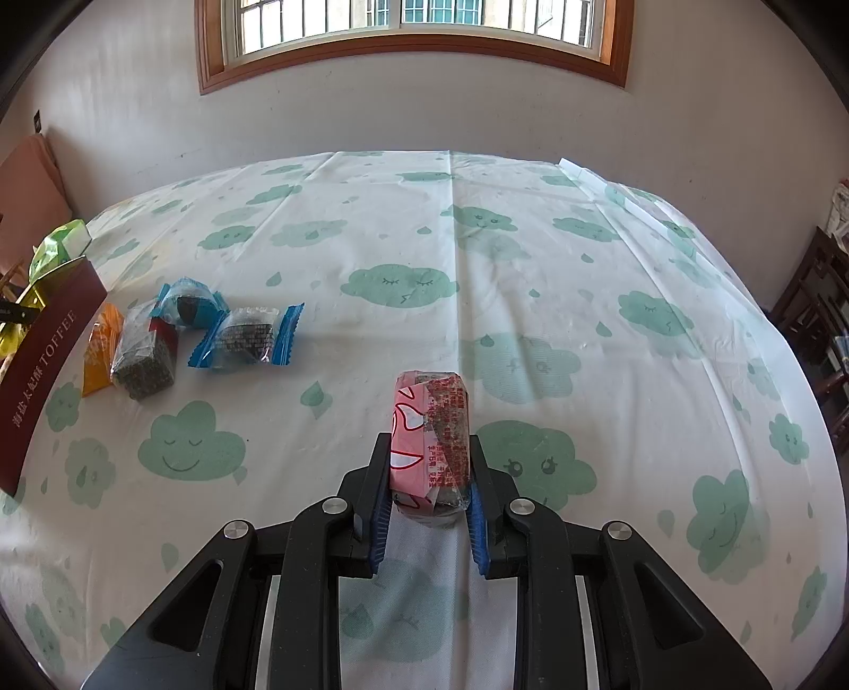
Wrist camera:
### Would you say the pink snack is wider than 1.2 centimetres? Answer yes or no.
Yes

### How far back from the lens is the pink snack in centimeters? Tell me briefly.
Maybe 9.3 centimetres.

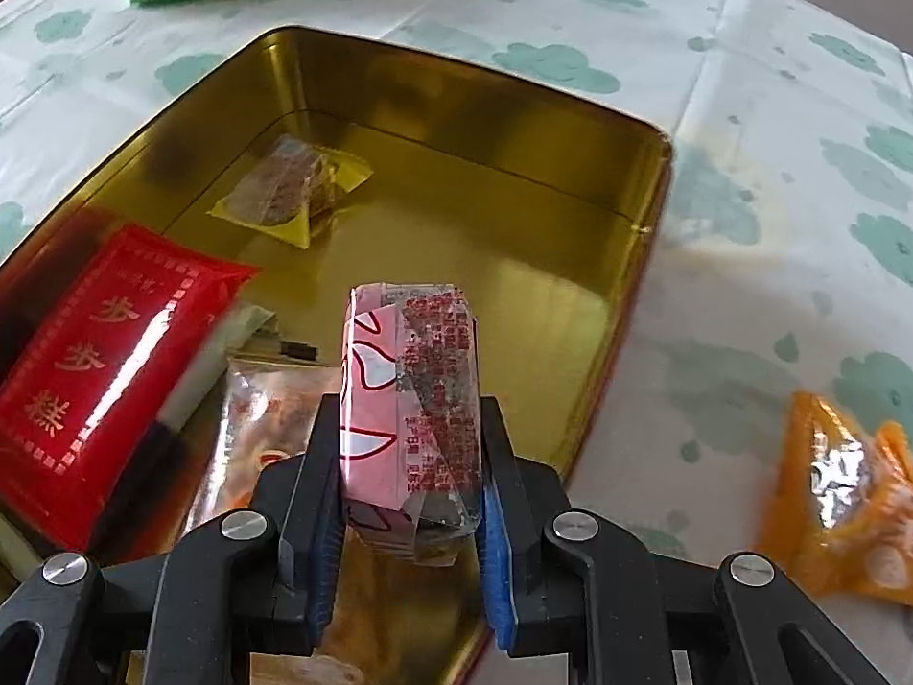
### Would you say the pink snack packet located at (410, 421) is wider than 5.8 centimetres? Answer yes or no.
No

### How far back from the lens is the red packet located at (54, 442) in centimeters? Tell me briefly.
Maybe 14.3 centimetres.

